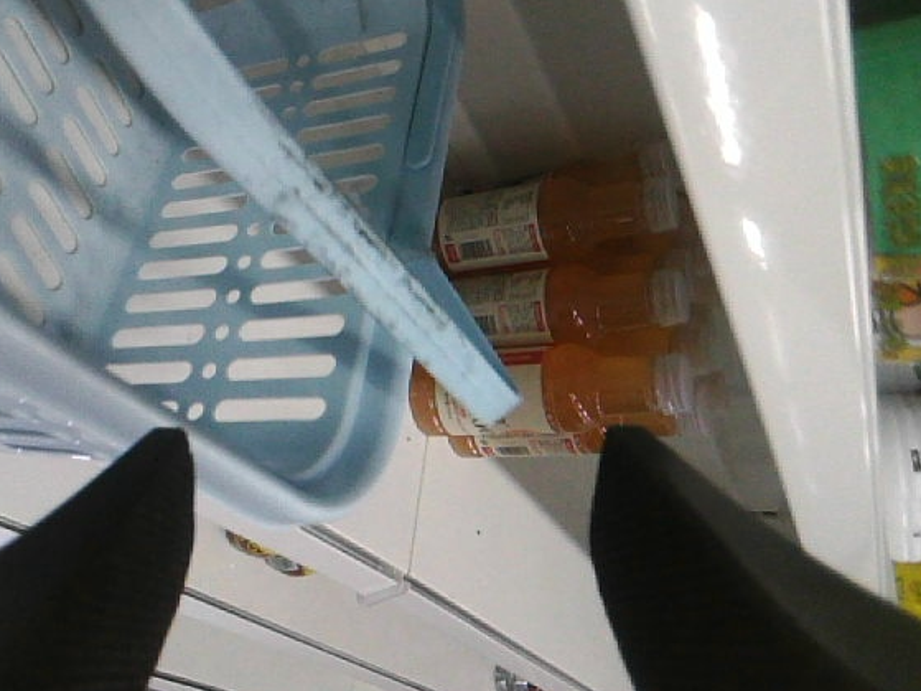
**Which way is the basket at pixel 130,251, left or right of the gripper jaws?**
left

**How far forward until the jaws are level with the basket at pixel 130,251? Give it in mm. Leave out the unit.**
256

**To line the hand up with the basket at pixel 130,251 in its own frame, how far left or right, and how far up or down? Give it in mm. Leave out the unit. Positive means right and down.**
[-120, 54]

